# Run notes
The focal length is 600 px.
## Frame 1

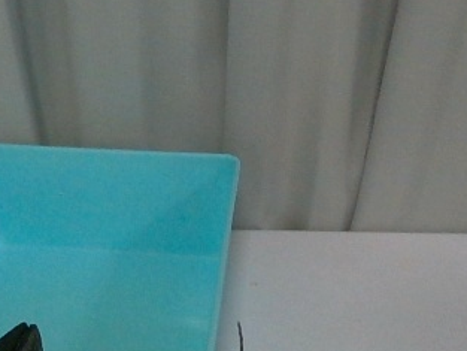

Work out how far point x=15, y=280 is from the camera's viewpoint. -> 19.9 inches.
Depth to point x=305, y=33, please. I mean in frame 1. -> 19.0 inches.
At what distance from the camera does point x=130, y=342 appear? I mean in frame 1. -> 17.4 inches.
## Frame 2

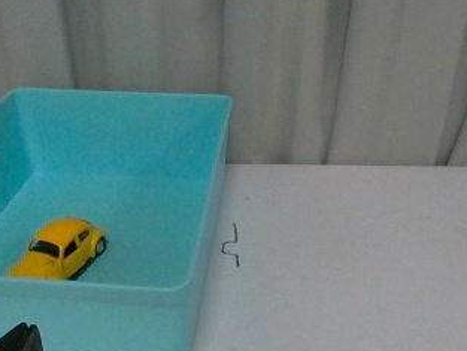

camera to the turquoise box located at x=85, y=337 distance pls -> 14.4 inches.
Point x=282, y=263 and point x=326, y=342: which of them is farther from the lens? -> Point x=282, y=263.
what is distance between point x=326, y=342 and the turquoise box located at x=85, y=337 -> 7.3 inches.
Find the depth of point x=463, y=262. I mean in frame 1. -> 21.7 inches.
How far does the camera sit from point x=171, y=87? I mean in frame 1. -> 20.0 inches.
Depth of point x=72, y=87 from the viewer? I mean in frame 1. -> 20.0 inches.
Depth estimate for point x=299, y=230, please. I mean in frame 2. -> 23.2 inches.
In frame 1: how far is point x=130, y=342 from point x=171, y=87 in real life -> 8.4 inches.
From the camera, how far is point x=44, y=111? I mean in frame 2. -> 23.9 inches.
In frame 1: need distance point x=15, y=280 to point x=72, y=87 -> 6.8 inches.
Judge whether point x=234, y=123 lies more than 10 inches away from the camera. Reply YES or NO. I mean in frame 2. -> YES.
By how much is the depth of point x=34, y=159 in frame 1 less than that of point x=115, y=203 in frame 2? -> 4.2 inches.
